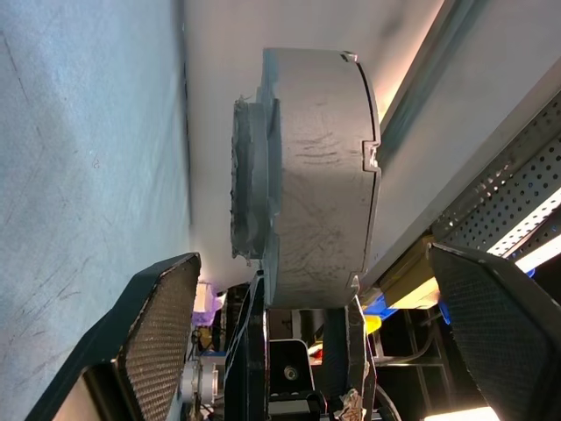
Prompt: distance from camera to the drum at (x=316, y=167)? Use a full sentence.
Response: The estimated depth of the drum at (x=316, y=167) from the camera is 8.3 cm.

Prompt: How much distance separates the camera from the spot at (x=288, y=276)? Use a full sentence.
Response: In this image, the depth of the spot at (x=288, y=276) is roughly 9.5 cm.

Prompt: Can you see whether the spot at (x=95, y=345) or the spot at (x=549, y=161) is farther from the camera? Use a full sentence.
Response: Of the spot at (x=95, y=345) and the spot at (x=549, y=161), the one with the larger depth is the spot at (x=549, y=161).

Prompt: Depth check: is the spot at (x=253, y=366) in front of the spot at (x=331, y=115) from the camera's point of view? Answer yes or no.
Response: No

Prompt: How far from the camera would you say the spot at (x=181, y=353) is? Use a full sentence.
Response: The spot at (x=181, y=353) has a depth from the camera of 9.1 cm.

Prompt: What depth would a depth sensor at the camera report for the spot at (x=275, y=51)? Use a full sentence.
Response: The spot at (x=275, y=51) has a depth from the camera of 9.6 cm.

